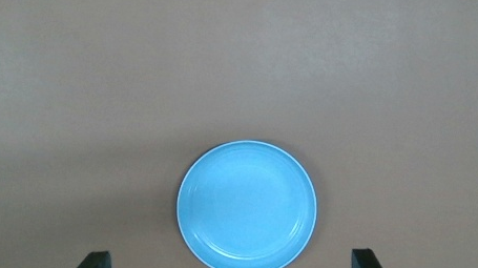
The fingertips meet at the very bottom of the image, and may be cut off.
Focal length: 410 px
end effector to the blue plate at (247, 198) axial ... 0.416 m.
